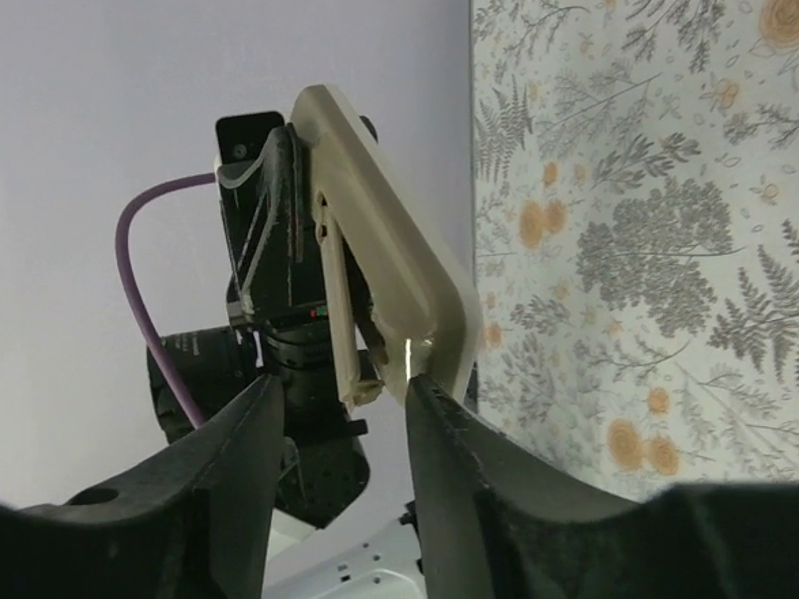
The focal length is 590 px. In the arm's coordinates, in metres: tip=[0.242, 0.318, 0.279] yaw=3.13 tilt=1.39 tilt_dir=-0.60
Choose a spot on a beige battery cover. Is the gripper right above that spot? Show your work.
Beige battery cover: pixel (368, 207)
Going straight down, the gripper lands: right of the image
Gap right in the image ~ -0.031 m
Gap up in the image ~ 0.041 m
Image right, in the arm's axes = (cos(yaw), sin(yaw)) = (cos(3.13), sin(3.13)) = (-1.000, 0.012)
Image up, in the arm's axes = (-sin(yaw), cos(yaw)) = (-0.012, -1.000)
Move = gap right * image right + gap up * image up = -0.031 * (-1.000, 0.012) + 0.041 * (-0.012, -1.000) = (0.031, -0.041) m
Goal = tip + move = (0.242, 0.318) + (0.031, -0.041) = (0.273, 0.277) m
Length of the move = sqrt(0.031**2 + (-0.041)**2) = 0.051 m
Lined up (within 0.02 m)? 0.051 >= 0.02, so no
